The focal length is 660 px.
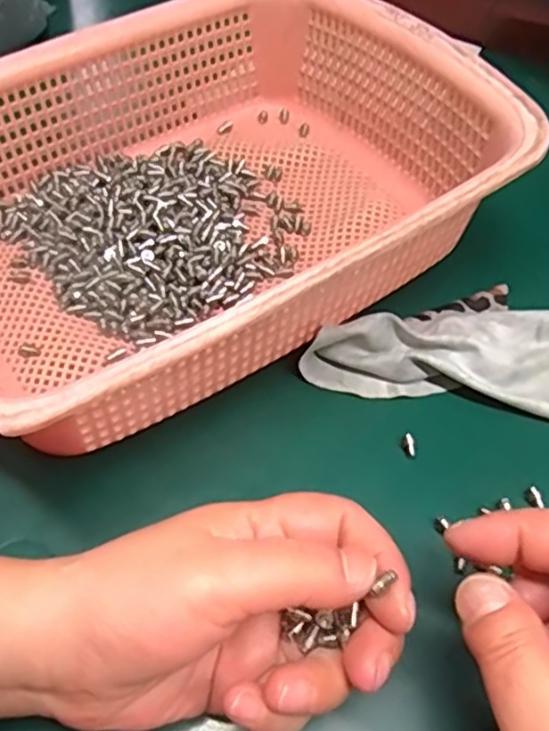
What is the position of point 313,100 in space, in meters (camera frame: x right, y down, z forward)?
(0.023, -0.164, 0.413)

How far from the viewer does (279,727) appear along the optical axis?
192 millimetres

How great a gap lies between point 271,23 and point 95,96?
0.381 ft

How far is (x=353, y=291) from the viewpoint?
294mm

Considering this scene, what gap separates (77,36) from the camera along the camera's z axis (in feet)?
1.143

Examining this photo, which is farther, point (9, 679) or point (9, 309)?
point (9, 309)

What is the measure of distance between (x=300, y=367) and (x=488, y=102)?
0.153m

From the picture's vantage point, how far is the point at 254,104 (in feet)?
1.390

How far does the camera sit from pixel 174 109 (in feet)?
1.325

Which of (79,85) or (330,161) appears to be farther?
(330,161)

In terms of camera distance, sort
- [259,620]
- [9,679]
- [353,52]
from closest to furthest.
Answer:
[9,679] < [259,620] < [353,52]

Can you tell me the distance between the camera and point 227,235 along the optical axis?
0.355 metres

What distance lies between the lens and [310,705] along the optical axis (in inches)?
7.44

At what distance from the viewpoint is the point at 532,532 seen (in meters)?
0.195

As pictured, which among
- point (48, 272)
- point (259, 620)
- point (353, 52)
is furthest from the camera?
point (353, 52)

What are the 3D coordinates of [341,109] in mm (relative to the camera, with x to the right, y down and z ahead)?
(39, -154, 403)

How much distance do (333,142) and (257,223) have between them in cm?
8.2

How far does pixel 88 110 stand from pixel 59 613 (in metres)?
0.288

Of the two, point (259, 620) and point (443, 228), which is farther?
point (443, 228)

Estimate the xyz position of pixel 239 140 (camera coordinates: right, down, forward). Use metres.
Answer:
(-0.023, -0.140, 0.414)

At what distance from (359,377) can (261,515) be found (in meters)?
0.114

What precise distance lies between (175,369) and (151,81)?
217mm

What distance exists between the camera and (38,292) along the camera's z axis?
1.070ft
